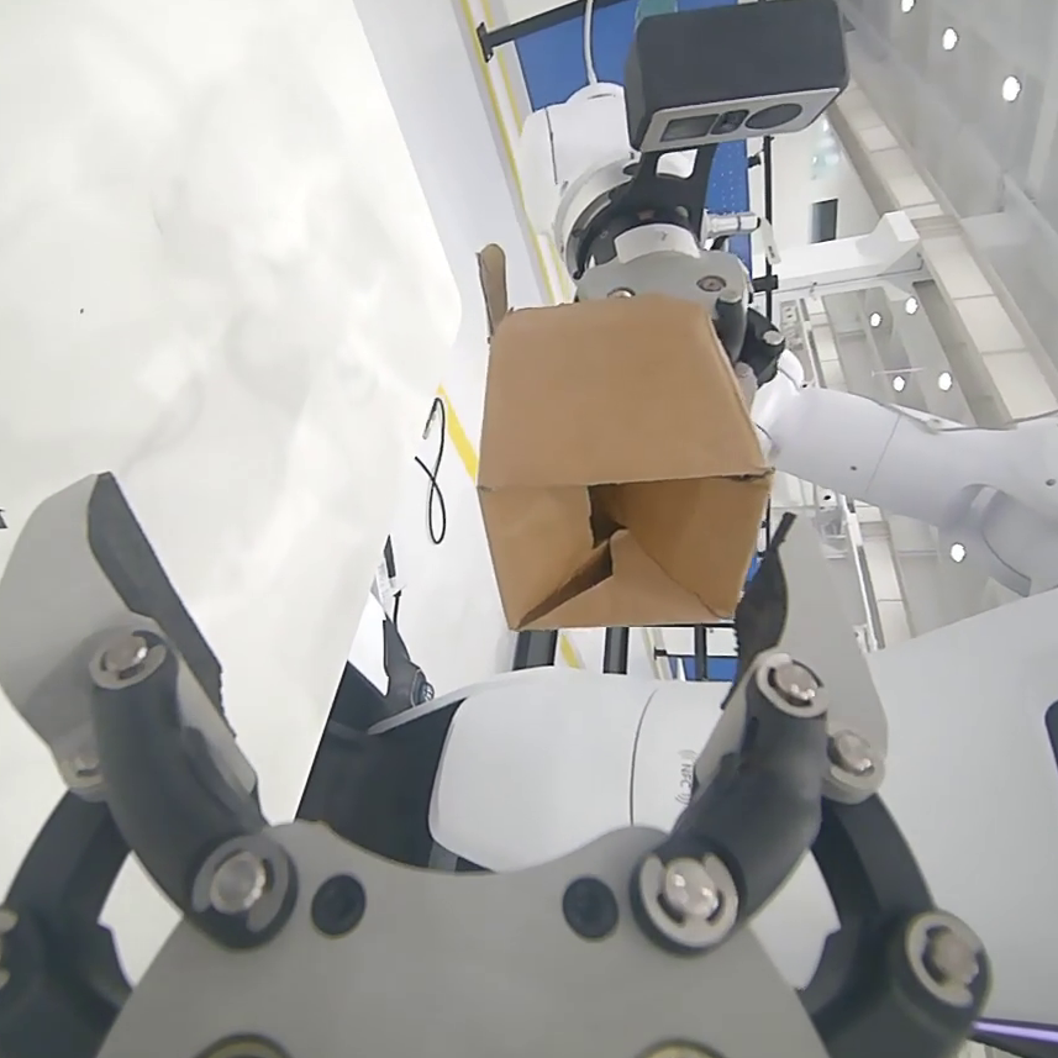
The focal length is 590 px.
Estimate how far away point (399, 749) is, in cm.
78.0
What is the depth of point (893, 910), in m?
0.063
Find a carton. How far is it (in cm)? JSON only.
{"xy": [619, 409], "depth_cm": 18.3}
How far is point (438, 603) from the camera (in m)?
1.906
